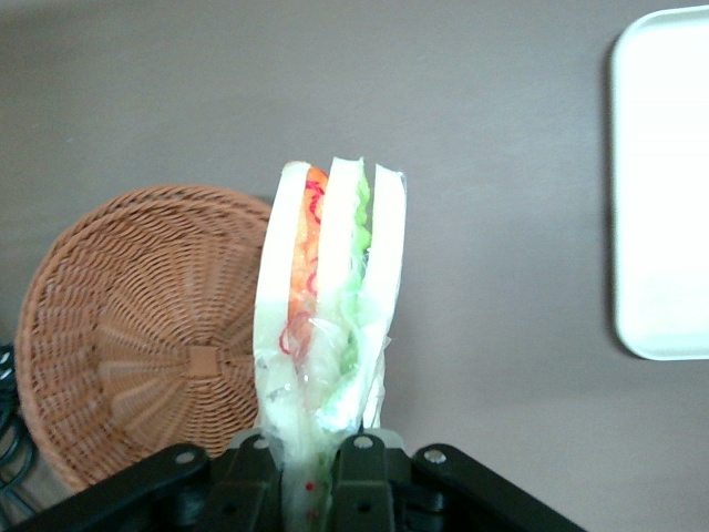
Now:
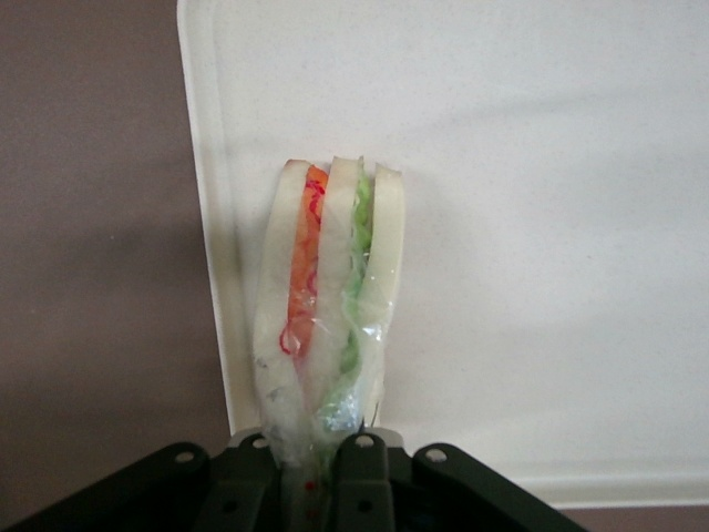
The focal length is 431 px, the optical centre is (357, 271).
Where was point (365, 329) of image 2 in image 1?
moved
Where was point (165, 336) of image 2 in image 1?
[568, 242]
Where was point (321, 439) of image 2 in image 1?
moved
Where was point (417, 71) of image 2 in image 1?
out of view
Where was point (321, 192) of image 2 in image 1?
moved
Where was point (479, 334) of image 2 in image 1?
out of view
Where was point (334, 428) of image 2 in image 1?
moved
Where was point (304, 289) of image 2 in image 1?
moved
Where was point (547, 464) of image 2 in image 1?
out of view
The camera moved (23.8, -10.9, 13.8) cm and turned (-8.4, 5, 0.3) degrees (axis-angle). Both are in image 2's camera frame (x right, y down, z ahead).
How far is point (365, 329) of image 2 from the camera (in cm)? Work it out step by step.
In image 1: it moved, so can't triangulate
Depth ≈ 13.6 cm
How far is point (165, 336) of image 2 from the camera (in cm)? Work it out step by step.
In image 1: (568, 242)
Lens distortion: small
Without the rotation = (568, 242) rotated by (8.4, -5, -0.3) degrees = (527, 179)
Parallax in x = 527 − 165 = 362 px
Pixels from centre = 527 − 357 = 170 px
Depth = (focal length × move right − pixels from centre × move ahead) ÷ parallax = (431 × 23.8 − 170 × 13.8) ÷ 362 = (10257.8 − 2346) ÷ 362 = 7911.8 ÷ 362 = 21.9 cm
